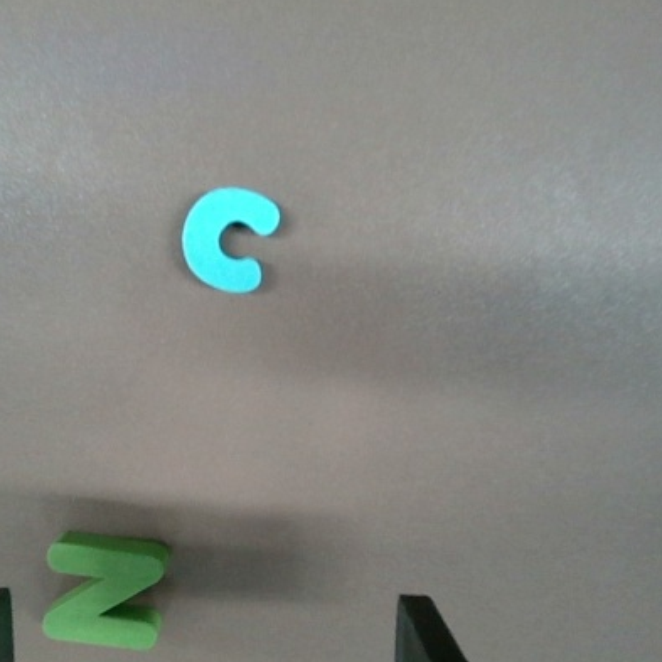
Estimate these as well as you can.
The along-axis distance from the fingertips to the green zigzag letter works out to 1.5 cm.
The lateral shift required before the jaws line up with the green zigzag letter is 3.2 cm to the left.
